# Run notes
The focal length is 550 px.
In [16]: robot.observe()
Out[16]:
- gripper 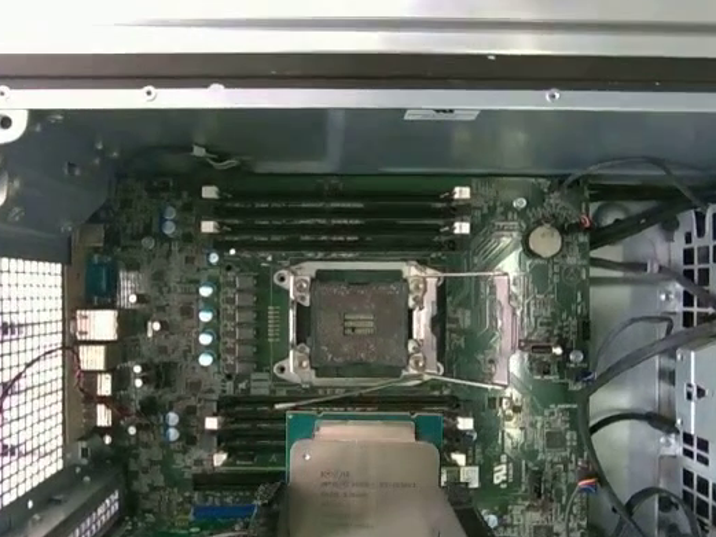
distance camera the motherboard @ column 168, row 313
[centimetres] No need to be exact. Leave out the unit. 33
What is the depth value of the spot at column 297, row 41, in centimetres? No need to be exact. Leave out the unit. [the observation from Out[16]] 36
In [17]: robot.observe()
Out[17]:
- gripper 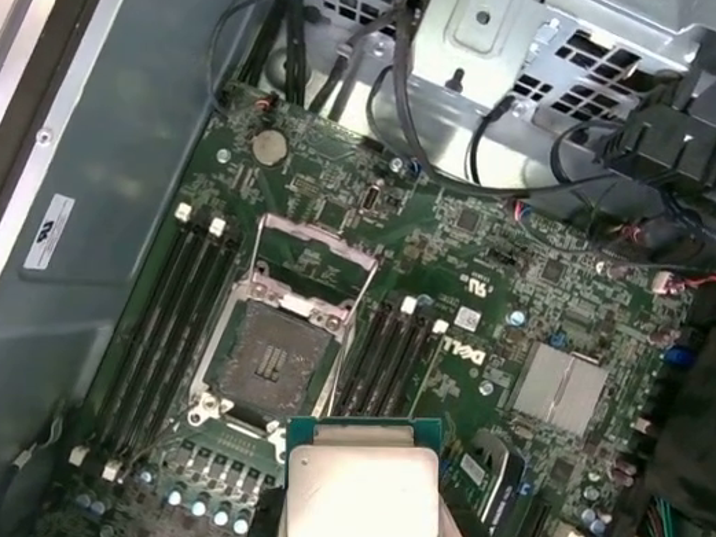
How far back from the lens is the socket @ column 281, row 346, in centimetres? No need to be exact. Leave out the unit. 31
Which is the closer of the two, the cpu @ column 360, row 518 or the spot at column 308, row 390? cpu @ column 360, row 518
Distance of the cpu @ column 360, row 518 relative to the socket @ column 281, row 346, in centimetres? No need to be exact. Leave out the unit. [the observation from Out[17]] 17
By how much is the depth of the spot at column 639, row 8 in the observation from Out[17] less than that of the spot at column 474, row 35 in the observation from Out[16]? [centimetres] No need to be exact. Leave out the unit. 11
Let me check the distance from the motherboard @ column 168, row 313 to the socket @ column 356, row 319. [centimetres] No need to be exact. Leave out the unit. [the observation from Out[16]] 11
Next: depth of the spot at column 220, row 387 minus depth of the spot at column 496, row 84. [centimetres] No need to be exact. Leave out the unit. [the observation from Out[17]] 6
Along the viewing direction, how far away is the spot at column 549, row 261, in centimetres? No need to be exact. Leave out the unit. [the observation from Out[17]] 33
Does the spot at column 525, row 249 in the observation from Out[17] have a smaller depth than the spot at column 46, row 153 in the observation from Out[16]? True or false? false
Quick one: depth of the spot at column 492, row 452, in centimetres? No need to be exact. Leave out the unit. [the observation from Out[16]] 33
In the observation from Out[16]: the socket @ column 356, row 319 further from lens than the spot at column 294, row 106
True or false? true
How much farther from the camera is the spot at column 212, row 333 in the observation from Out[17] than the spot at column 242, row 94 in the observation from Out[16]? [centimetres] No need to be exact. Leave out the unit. 13
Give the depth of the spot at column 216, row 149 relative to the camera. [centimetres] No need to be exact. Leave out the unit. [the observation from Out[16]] 29
